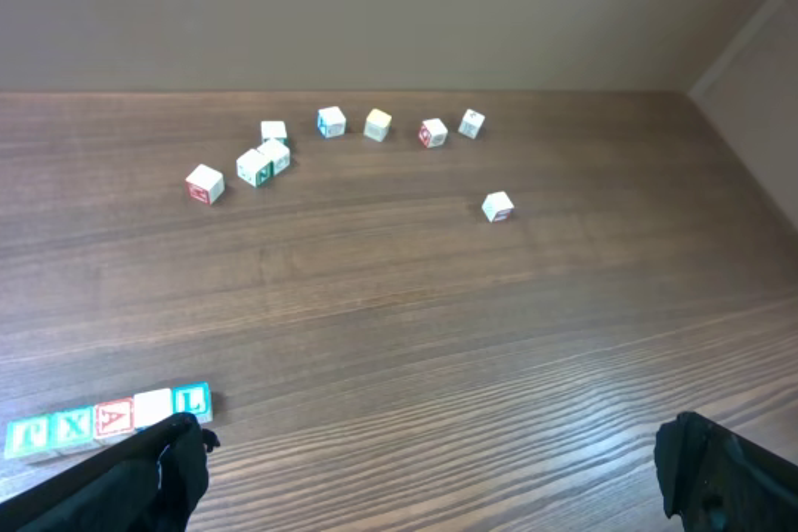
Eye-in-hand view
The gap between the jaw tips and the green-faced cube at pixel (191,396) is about 42.4 cm.
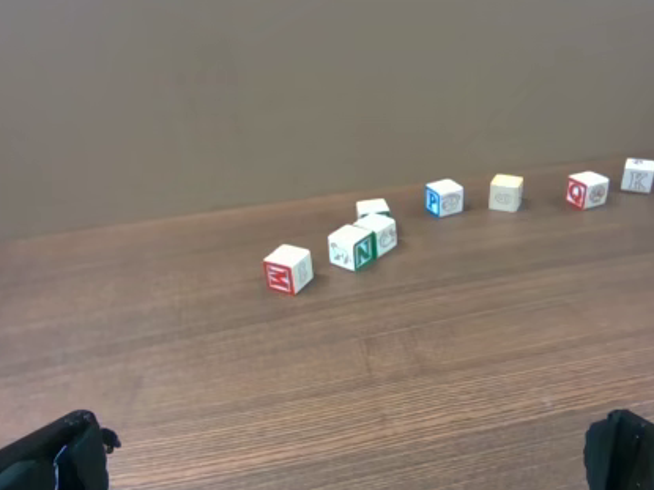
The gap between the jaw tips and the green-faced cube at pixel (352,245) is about 36.5 cm.
